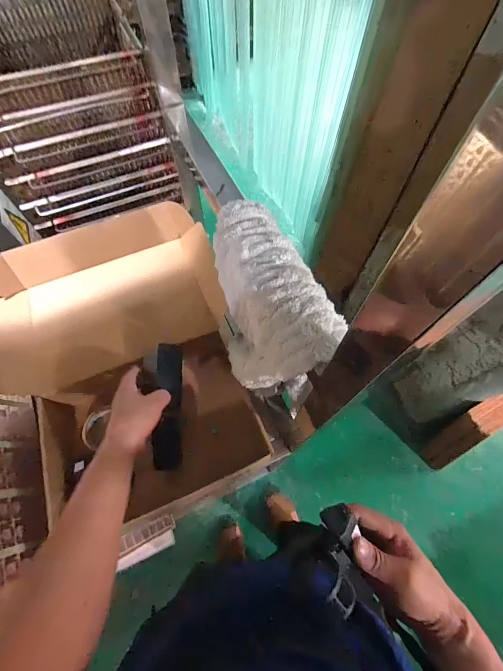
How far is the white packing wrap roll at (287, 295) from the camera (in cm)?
36.1
